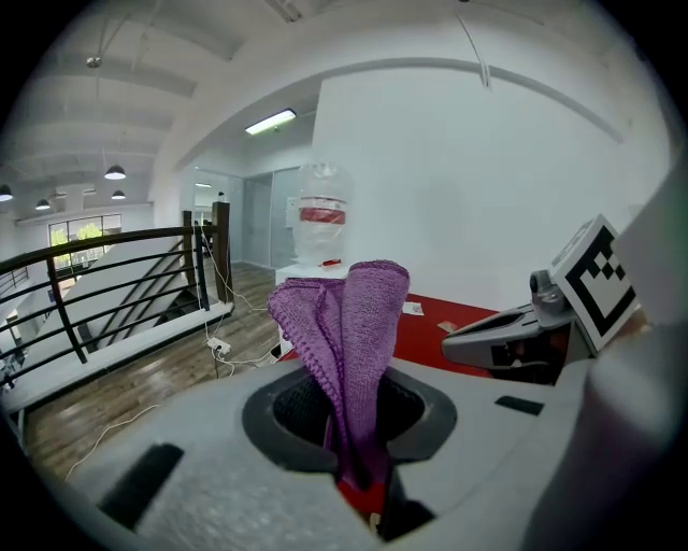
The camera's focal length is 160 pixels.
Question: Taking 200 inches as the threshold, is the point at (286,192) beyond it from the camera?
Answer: No

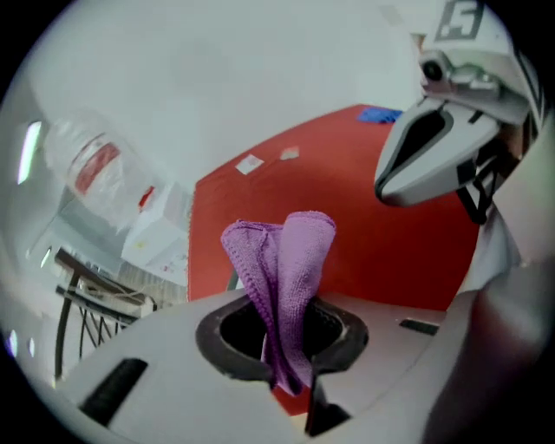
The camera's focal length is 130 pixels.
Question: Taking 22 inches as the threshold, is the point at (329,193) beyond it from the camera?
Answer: No

